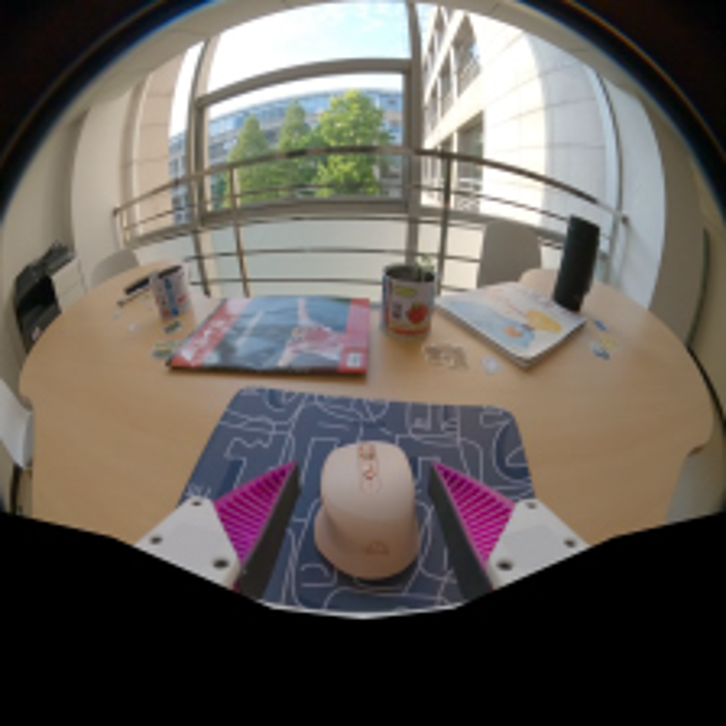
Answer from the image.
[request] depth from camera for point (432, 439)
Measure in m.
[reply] 0.253
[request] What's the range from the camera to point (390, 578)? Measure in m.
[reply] 0.152
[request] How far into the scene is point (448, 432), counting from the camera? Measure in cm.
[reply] 25.8
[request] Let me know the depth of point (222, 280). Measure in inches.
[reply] 73.1
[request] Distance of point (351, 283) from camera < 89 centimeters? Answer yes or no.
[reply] No.
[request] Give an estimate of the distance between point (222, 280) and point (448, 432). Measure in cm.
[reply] 207.0
